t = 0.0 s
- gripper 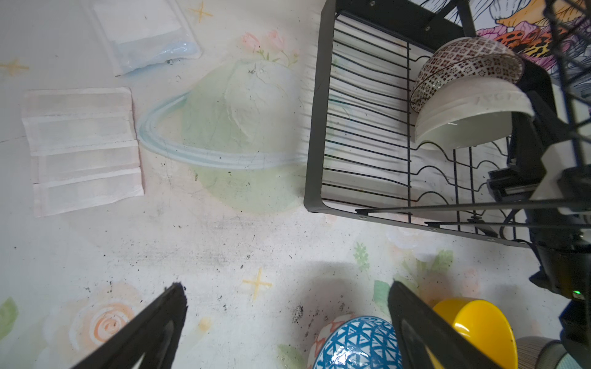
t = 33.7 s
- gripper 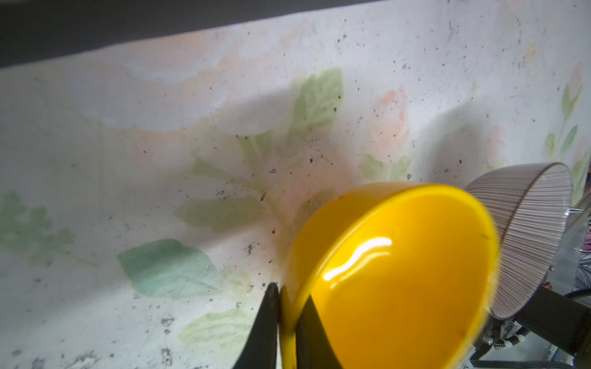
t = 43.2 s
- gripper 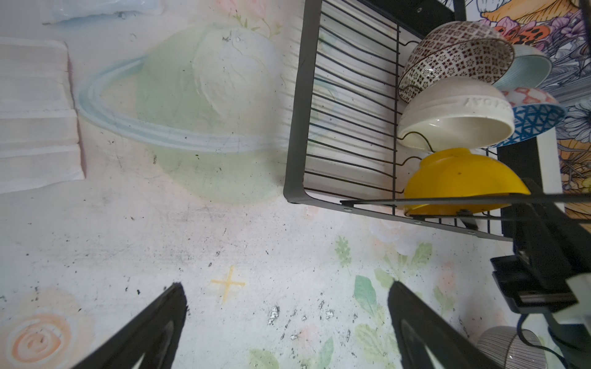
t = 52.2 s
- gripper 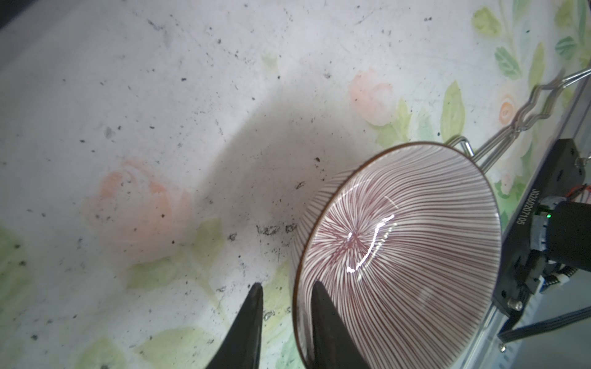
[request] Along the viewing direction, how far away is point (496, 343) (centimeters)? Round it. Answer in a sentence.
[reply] It's roughly 23 cm from the lens.
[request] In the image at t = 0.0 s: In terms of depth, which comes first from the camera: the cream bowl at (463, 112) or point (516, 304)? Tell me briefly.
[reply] Closer: the cream bowl at (463, 112)
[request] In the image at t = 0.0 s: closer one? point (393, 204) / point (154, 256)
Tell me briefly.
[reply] point (154, 256)
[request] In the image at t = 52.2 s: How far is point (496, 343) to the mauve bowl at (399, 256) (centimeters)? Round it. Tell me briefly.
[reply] Roughly 22 cm in a straight line.
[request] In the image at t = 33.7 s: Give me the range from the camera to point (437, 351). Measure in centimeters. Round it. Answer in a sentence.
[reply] The camera is 11 cm from point (437, 351).
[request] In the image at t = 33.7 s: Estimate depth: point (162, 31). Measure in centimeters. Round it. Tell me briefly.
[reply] Estimated at 9 cm.
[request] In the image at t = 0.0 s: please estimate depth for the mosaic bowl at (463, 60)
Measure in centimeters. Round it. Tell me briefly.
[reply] Approximately 24 cm.
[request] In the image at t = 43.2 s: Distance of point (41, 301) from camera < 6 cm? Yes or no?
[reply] No.
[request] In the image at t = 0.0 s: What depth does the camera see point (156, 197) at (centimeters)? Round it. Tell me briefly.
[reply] Somewhere near 22 cm.
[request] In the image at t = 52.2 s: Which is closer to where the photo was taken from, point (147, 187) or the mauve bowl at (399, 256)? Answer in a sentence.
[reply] Point (147, 187) is closer to the camera.
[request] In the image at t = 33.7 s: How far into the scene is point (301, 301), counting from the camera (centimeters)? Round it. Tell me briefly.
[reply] Roughly 7 cm.
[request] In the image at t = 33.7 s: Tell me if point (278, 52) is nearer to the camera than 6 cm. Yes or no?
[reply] No.
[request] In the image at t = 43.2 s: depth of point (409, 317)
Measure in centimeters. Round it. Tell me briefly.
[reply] Close to 8 cm.
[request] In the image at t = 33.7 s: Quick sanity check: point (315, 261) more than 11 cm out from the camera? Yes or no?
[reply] No.
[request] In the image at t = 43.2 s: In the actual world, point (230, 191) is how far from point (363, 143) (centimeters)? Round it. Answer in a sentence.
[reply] The distance is about 19 cm.
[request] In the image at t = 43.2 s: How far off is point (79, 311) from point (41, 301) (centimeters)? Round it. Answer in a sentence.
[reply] That's roughly 3 cm.
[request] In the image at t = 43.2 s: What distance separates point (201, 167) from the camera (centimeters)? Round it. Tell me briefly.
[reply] 21 cm from the camera.
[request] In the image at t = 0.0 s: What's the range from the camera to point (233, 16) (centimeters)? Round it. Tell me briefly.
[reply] Approximately 28 cm.
